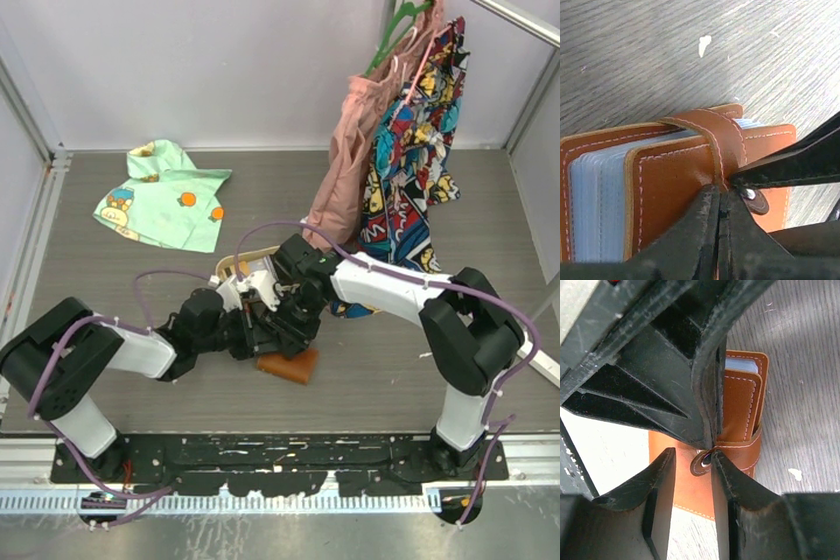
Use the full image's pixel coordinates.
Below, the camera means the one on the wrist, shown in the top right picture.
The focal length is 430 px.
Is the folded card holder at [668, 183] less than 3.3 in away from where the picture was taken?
nope
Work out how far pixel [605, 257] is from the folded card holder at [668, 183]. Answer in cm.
3 cm
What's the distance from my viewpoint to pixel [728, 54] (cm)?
20 cm
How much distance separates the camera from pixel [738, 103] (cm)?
20 cm
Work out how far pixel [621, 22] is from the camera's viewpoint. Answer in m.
0.14 m
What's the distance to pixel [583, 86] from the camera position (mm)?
135 mm
